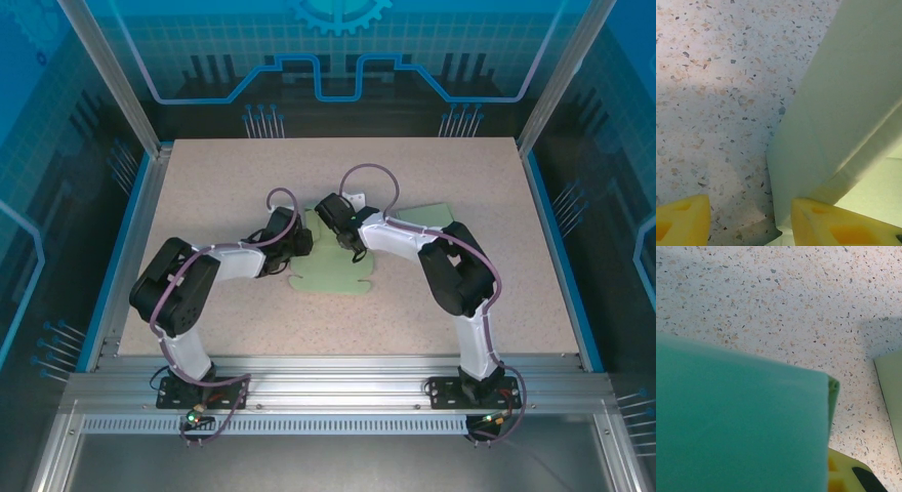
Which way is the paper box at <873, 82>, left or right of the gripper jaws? right
